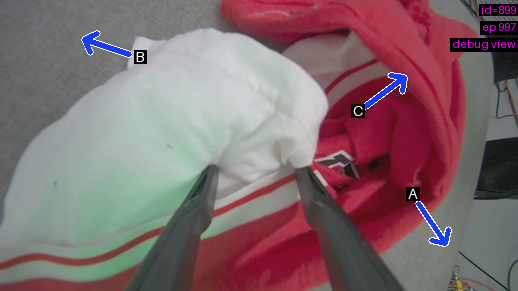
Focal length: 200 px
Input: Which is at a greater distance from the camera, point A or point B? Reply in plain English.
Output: In terms of distance to the camera, between point A and point B the larger belongs to point A.
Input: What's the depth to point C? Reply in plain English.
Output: In camera coordinates, point C has a depth of 3.8in.
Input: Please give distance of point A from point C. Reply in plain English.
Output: Between point A and point C, the distance is 9.9in.
